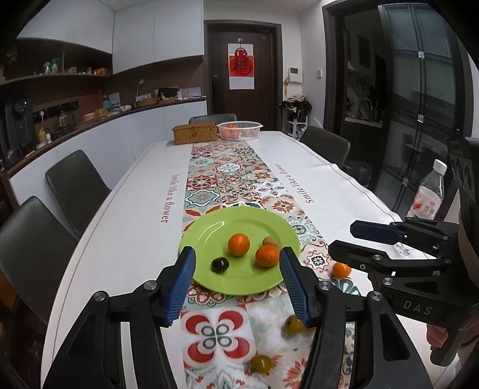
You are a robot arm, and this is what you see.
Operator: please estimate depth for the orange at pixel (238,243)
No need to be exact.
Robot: 30 centimetres
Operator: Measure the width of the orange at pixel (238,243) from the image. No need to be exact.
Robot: 4 centimetres
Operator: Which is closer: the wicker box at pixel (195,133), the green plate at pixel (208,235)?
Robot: the green plate
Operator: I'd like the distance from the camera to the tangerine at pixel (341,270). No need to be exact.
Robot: 26 centimetres
